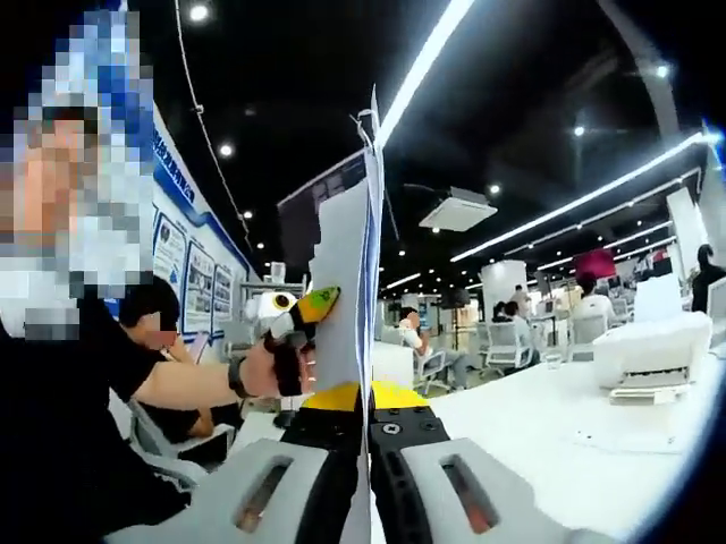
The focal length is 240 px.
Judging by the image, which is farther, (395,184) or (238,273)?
(238,273)

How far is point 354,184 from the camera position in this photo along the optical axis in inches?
31.36

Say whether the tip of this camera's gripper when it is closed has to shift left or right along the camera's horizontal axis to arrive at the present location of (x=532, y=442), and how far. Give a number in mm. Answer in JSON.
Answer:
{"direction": "right", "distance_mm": 297}

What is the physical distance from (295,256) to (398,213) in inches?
117.38

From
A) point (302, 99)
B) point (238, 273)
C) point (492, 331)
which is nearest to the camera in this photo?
point (302, 99)

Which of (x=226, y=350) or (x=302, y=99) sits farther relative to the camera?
(x=226, y=350)

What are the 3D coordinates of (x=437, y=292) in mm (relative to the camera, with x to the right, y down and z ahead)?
(1625, 382, 5107)

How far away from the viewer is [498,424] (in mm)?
390

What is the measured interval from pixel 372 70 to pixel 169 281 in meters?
2.65

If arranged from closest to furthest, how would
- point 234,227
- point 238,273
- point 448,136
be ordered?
point 448,136 < point 234,227 < point 238,273

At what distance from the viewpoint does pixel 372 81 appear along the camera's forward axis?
1.57 m

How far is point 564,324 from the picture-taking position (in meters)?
2.62

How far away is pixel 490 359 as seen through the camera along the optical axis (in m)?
2.48

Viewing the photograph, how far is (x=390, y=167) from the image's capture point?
269.7cm

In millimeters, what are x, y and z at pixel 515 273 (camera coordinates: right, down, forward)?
(3955, -52, 5338)

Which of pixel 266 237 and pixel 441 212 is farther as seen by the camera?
pixel 266 237

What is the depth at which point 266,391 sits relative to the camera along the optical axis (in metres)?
0.29

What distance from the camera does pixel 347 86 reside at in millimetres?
1630

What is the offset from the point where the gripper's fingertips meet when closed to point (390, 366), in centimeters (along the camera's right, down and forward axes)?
(22.7, 74.5, 186.1)

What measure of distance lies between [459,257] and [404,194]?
2564 millimetres

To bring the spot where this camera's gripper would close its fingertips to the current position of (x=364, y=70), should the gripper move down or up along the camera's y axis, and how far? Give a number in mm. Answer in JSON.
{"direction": "up", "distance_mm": 1777}

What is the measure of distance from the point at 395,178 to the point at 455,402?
2846mm

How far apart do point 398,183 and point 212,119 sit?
2430 millimetres

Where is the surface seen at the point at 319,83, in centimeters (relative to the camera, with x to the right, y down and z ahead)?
(-38.9, -169.0, 156.9)

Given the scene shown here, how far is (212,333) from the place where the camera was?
2932 millimetres

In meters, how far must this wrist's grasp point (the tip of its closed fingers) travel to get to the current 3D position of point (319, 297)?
0.13

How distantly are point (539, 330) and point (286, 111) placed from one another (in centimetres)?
408.8
